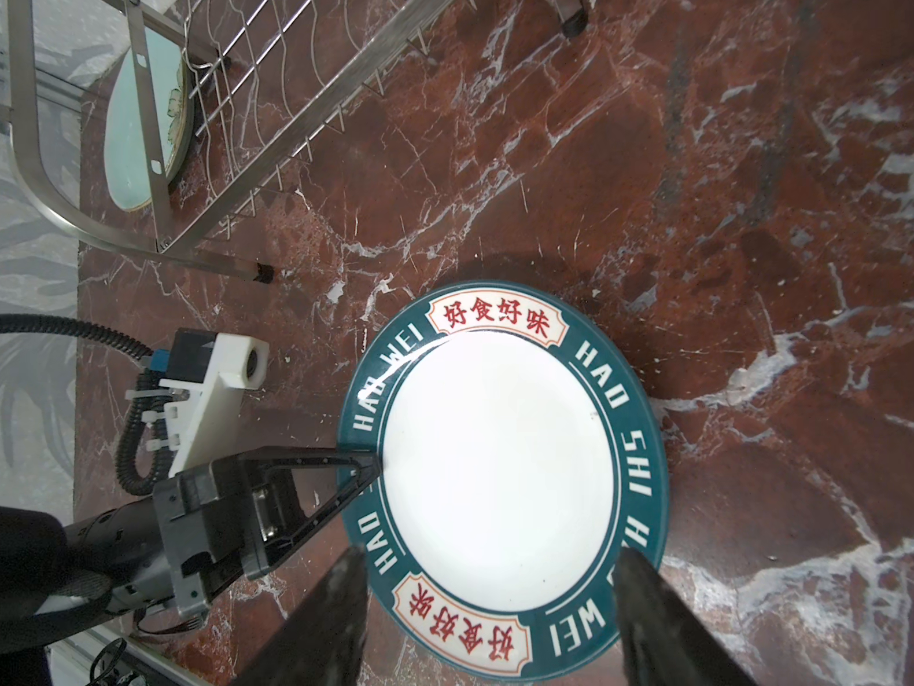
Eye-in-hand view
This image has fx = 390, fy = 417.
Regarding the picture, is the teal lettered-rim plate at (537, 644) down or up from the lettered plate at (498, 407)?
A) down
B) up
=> A) down
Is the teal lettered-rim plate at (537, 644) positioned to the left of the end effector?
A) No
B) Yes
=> A) No
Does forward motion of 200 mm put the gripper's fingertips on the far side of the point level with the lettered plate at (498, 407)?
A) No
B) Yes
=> B) Yes
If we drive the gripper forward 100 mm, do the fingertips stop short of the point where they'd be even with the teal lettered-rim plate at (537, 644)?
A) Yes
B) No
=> B) No
